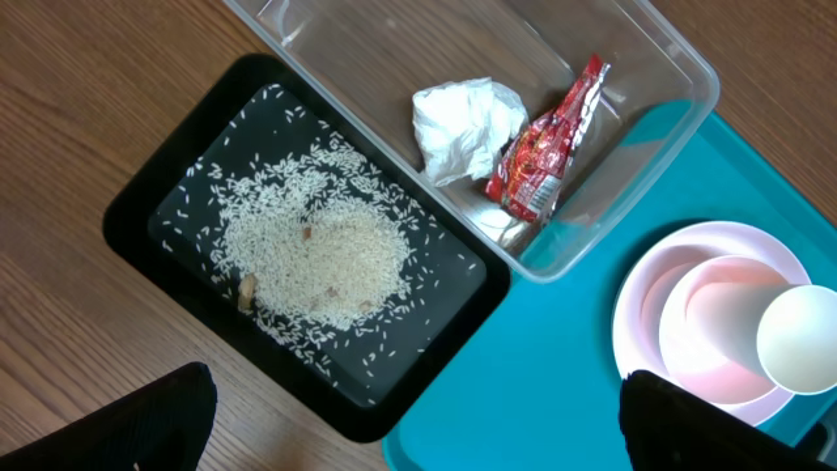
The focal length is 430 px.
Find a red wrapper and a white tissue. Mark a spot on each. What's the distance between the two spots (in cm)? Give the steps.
Red wrapper: at (525, 183), depth ≈ 32.8 cm
White tissue: at (468, 113), depth ≈ 31.0 cm
Difference across the image ≈ 6.7 cm
Depth difference = 32.8 − 31.0 = 1.8 cm
Total distance = √(difference across the image² + depth difference²) = √(6.7² + 1.8²) = 6.9 cm
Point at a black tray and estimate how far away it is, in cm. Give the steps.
Location: (434, 329)
Opposite edges: (172, 134), (442, 367)
Span in pixels = √((442 − 172)² + (367 − 134)²) = 357 px
Real span ≈ 27.7 cm
Depth = focal length × real span ÷ span in pixels = 430 × 27.7 ÷ 357 = 33.4 cm
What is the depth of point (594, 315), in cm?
37.4
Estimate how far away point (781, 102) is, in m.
0.38
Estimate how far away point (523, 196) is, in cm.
33.5
